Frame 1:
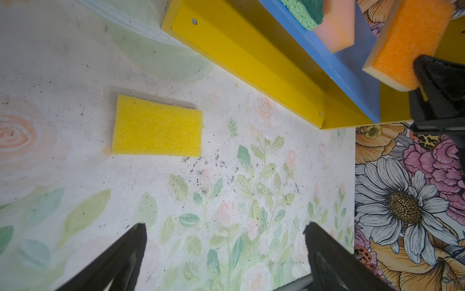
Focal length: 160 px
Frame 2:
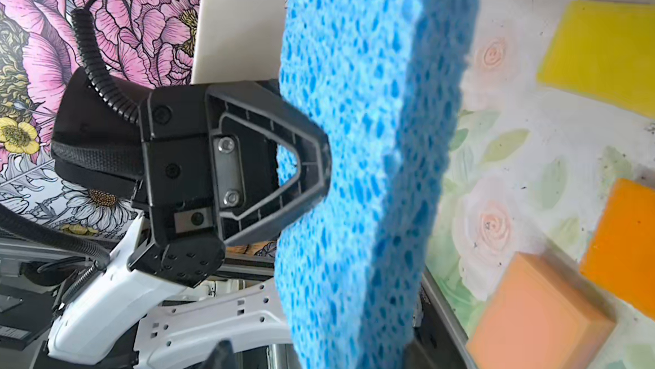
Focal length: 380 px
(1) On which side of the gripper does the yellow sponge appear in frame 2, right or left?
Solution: right
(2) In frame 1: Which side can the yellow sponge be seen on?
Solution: left
